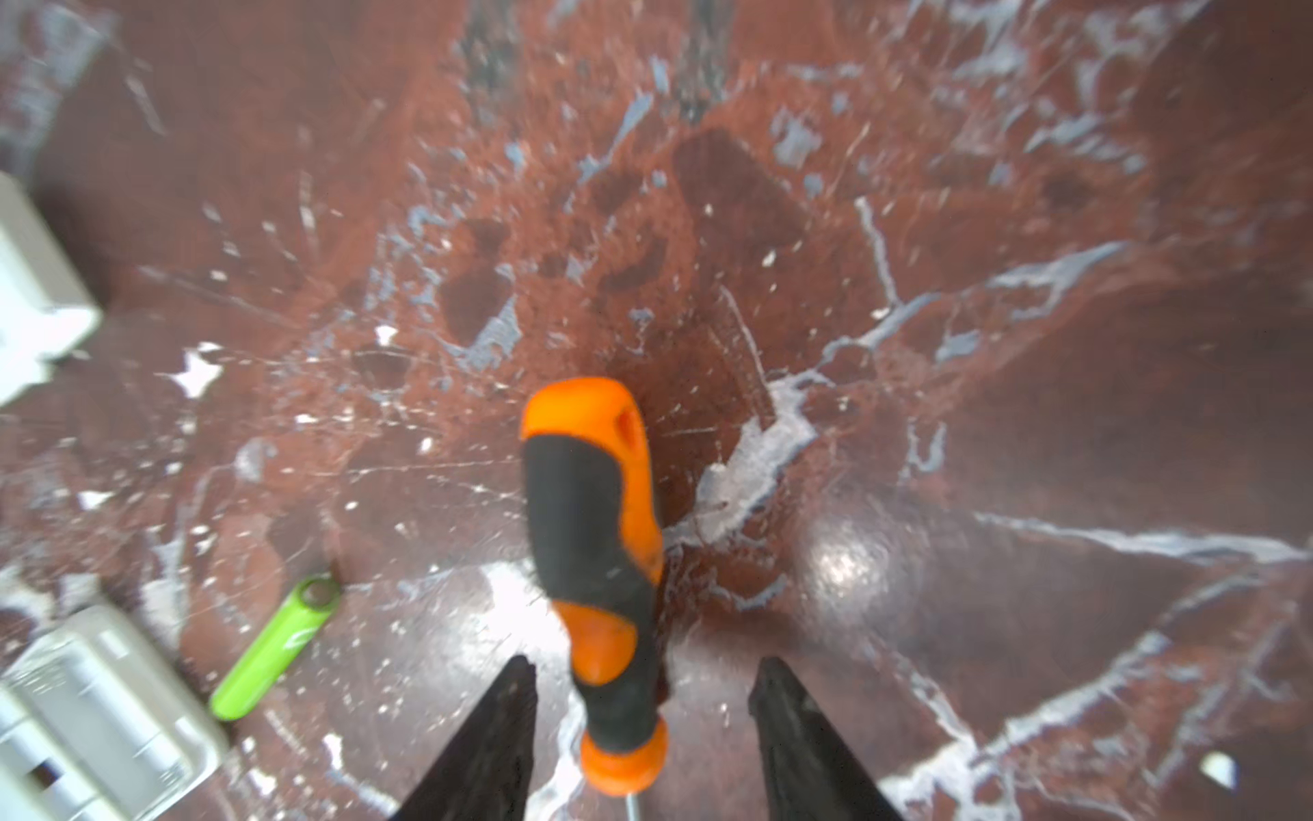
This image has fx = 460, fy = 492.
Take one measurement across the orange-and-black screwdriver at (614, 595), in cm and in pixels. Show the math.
True size ~ 2.1 cm
Edges: (551, 605), (660, 589)
Size in pixels = sqrt((660 - 551)**2 + (605 - 589)**2) = 110 px
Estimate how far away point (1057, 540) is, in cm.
9.3
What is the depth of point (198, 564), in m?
0.123
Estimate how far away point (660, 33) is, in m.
0.086
